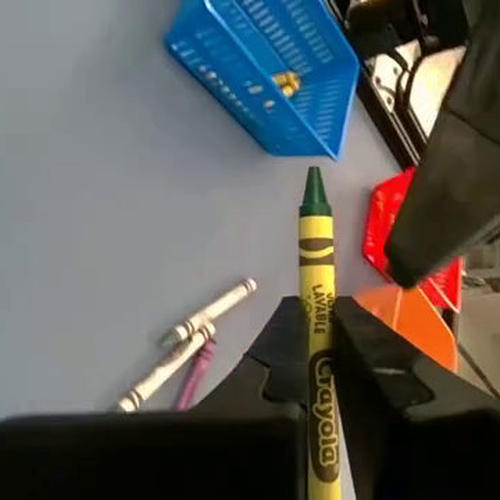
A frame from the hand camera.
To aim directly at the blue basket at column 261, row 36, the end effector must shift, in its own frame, up.
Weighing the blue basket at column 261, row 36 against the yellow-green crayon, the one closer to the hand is the yellow-green crayon.
